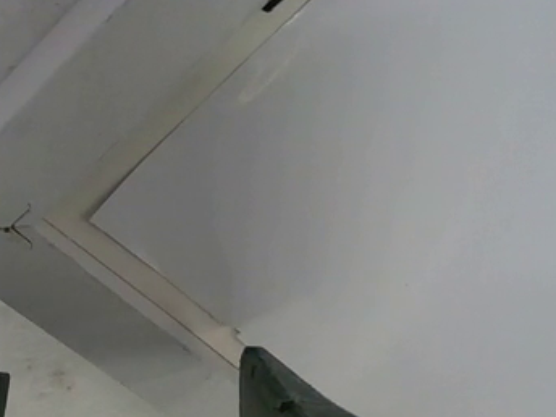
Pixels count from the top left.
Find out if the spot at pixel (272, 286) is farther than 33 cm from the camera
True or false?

false

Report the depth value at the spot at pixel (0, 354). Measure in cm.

17.0 cm

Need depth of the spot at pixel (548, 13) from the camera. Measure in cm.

16.1 cm

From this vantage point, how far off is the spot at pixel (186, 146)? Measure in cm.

14.1 cm

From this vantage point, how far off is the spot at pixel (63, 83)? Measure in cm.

11.7 cm

